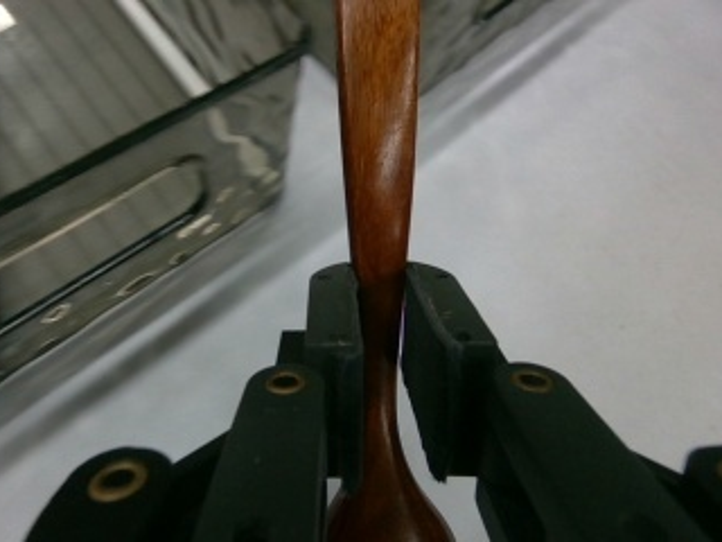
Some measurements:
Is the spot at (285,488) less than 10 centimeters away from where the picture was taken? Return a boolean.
True
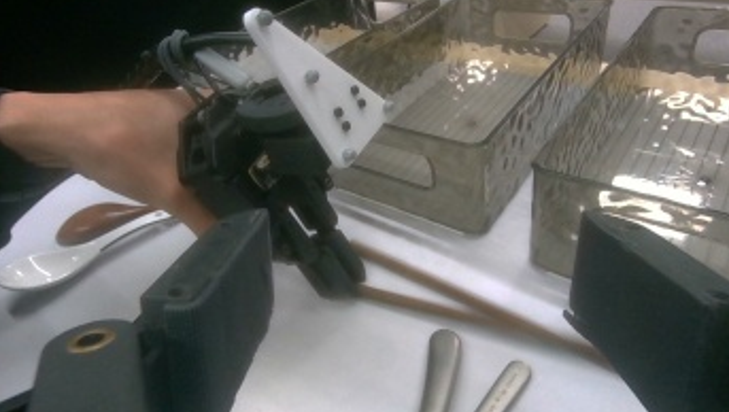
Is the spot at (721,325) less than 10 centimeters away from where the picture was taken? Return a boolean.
True
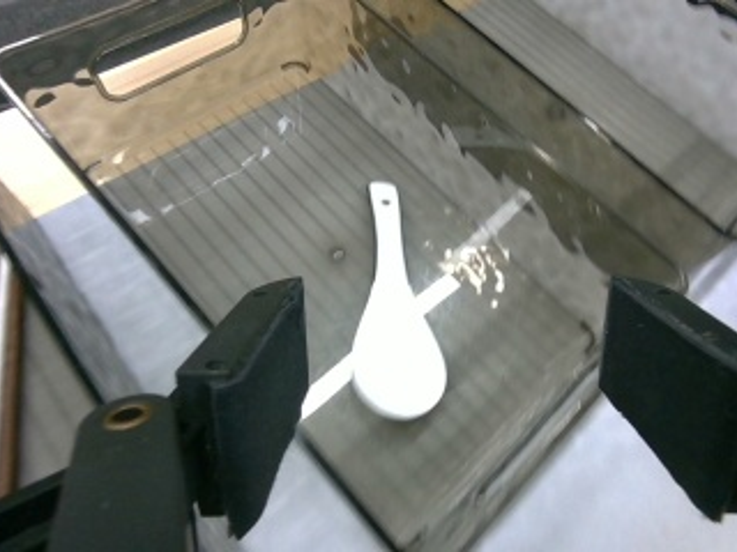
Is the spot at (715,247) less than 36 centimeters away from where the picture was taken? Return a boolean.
True
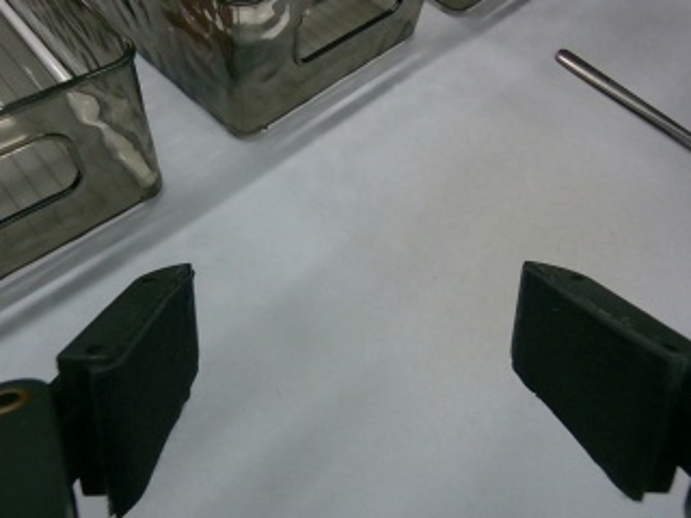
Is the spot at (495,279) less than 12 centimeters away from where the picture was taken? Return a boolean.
False
